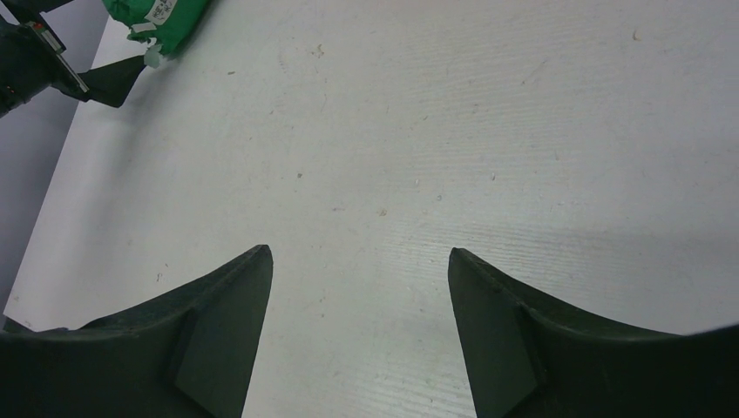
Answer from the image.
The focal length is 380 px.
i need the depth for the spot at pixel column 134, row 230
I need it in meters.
It's roughly 0.444 meters from the lens.
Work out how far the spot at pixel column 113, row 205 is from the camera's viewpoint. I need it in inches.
Around 19.1 inches.
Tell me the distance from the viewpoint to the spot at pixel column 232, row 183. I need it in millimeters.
The spot at pixel column 232, row 183 sits about 376 millimeters away.
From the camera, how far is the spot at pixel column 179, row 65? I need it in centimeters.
I'd estimate 49.6 centimeters.
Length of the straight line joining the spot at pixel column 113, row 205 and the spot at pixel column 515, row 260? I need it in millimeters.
It's about 491 millimeters.
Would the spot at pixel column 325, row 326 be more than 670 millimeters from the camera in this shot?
no
